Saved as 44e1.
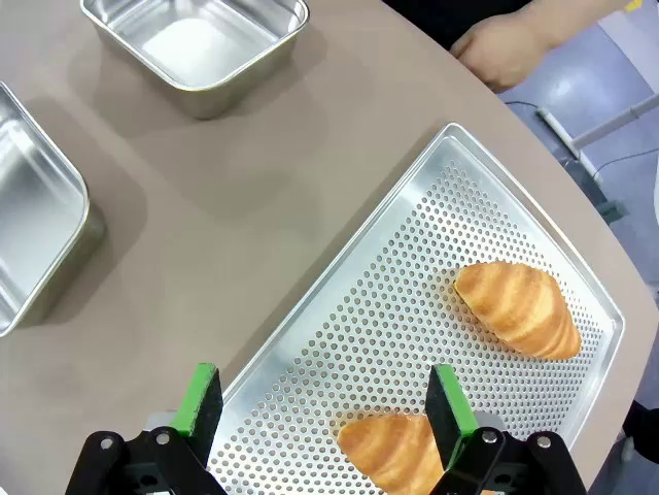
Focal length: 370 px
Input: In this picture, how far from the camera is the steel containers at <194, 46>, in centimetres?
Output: 28.0 cm
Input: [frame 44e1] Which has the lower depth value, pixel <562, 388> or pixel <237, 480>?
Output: pixel <237, 480>
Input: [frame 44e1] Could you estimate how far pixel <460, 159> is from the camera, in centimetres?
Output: 31.2 cm
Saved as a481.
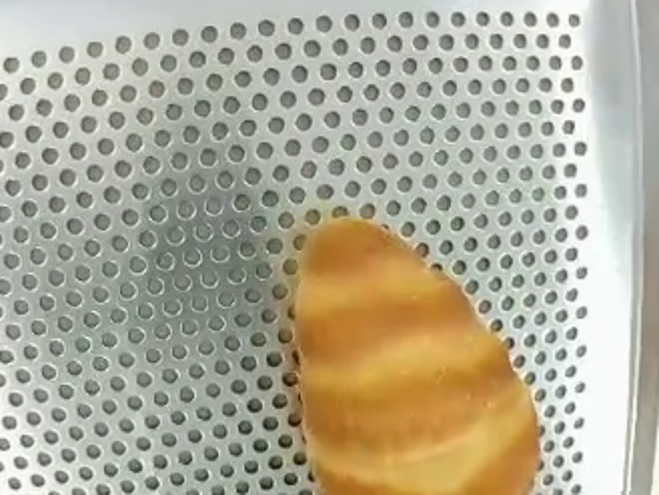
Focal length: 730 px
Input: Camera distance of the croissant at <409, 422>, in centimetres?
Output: 18.1 cm
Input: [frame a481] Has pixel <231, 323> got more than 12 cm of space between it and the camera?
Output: yes
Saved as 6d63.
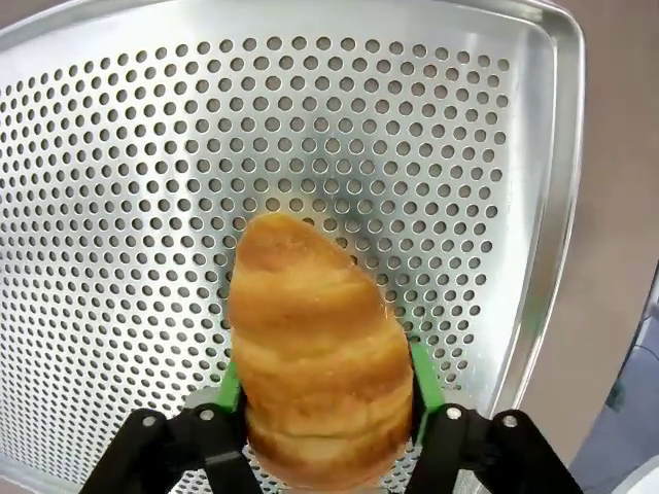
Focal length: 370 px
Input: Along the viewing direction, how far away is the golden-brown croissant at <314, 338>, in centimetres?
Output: 9.8 cm
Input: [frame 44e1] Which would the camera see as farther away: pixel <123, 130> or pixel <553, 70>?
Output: pixel <553, 70>
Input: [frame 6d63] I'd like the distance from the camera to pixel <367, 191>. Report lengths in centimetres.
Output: 12.7 cm
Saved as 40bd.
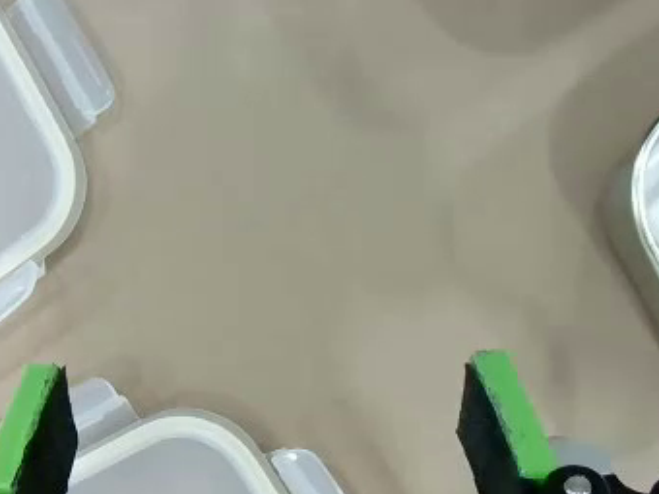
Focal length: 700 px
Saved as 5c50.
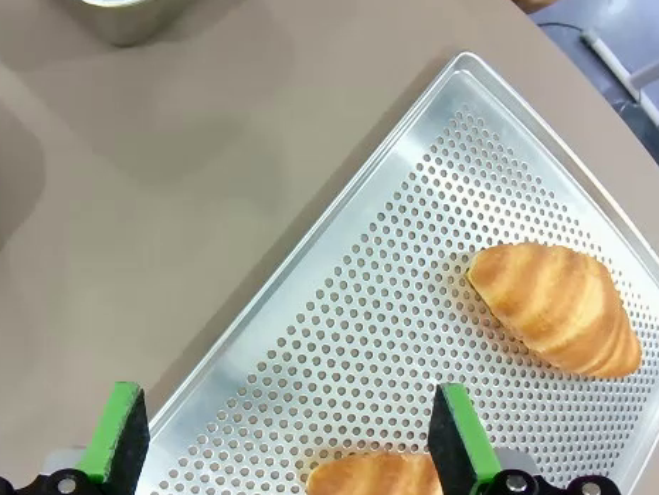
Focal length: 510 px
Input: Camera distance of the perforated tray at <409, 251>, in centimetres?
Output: 29.0 cm
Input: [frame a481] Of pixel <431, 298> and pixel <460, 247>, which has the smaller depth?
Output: pixel <431, 298>
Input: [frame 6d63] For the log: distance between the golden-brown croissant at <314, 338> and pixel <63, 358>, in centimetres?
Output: 14.6 cm
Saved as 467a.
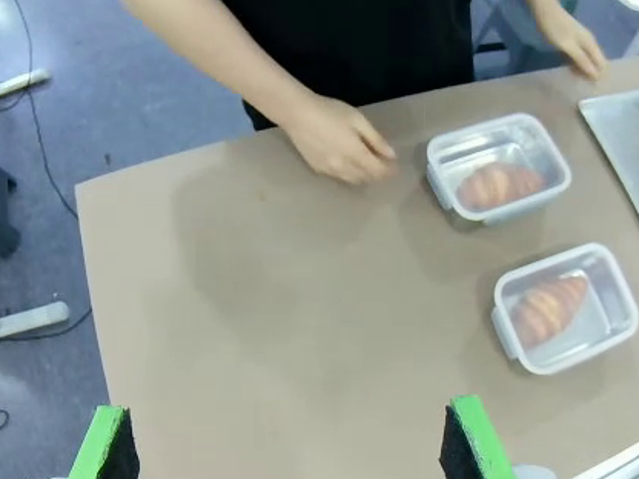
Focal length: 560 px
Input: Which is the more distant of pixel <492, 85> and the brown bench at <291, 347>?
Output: pixel <492, 85>
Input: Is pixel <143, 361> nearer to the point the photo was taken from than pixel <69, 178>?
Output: yes
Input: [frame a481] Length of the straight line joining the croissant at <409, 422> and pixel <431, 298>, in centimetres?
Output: 3.3 cm
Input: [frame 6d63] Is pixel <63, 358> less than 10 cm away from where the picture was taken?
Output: no
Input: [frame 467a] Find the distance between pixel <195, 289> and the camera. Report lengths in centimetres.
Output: 70.4 cm
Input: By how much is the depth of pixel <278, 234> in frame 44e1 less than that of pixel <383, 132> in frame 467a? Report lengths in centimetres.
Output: 54.3 cm
